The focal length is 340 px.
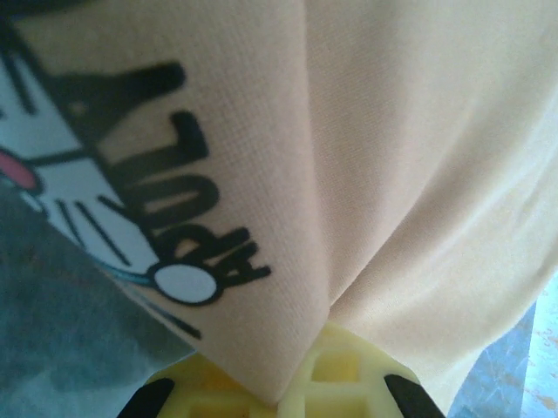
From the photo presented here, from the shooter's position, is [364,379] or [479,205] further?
[479,205]

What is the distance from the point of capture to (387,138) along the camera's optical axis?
8.9 cm

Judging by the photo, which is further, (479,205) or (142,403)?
(479,205)

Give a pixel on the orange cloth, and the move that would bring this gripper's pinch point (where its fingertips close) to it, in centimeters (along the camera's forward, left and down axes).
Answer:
[400,174], offset (0.3, -3.4, -4.5)

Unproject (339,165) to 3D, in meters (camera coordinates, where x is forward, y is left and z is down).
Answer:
(0.086, -0.016, -0.011)

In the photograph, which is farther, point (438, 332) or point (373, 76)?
point (438, 332)

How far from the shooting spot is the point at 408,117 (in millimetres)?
92

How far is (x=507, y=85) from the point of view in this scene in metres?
0.119

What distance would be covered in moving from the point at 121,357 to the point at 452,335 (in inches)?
5.93

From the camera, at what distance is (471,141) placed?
11.8 centimetres

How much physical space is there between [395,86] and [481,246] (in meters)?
0.105

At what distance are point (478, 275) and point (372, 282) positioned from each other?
82 mm

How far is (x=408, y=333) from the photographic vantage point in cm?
13.9

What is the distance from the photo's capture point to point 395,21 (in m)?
0.081

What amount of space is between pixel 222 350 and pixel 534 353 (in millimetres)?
466

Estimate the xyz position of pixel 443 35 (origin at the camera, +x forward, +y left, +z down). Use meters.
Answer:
(0.093, -0.046, -0.048)

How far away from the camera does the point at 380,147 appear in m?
0.089

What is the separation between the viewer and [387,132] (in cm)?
8.8
